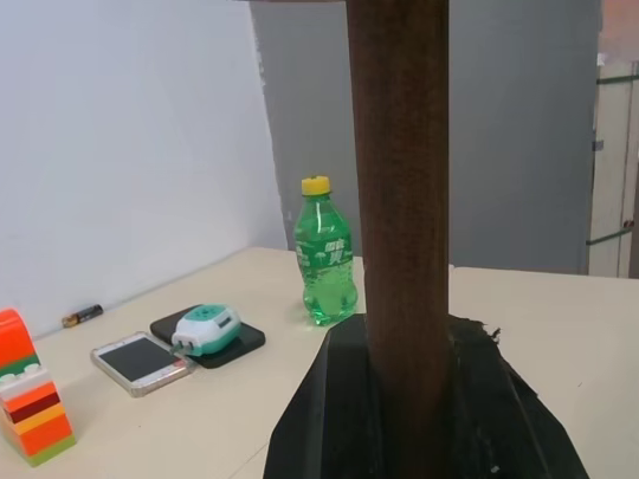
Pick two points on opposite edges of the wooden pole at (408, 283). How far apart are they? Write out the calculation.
Real size ≈ 1.2 cm
Edge pixels: (366, 283), (446, 283)
Apparent size = 446 - 366 = 80 px
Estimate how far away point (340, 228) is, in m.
0.503
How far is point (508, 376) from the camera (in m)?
0.068
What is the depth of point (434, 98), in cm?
6.1
